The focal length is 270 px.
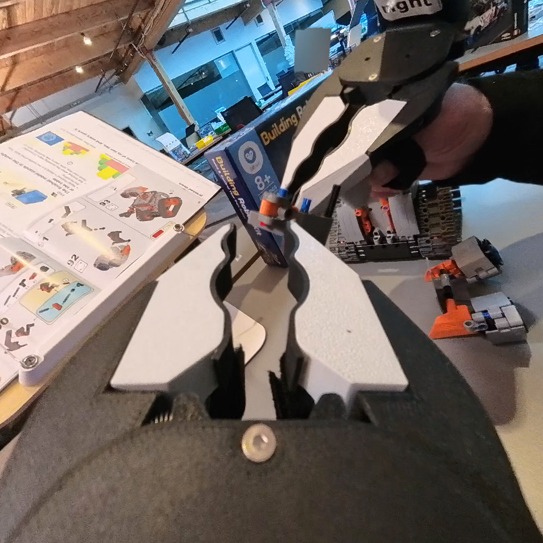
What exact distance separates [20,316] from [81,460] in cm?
28.1

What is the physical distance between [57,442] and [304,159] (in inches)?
7.09

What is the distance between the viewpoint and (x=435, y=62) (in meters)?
0.155

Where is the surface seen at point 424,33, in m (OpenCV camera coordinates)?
(0.098, -0.154, 0.168)

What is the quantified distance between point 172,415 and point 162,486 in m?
0.014

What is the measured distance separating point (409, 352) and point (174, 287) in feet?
0.234

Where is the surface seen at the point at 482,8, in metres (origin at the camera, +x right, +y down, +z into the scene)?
(0.988, -1.242, 1.236)

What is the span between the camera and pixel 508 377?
0.750 feet

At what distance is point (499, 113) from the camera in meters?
0.192

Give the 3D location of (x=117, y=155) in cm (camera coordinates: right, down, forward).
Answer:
(-23.6, -18.0, 39.7)

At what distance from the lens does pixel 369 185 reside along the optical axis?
0.645 ft

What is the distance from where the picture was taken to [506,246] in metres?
0.315

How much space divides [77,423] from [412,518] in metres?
0.062

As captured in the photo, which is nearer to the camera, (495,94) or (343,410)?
(343,410)

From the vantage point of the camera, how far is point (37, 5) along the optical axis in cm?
352.0

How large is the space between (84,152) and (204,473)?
48.1 centimetres

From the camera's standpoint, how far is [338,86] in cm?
19.4

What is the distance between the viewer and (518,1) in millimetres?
1118

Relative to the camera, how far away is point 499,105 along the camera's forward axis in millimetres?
190

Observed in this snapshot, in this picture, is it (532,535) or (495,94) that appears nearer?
(532,535)
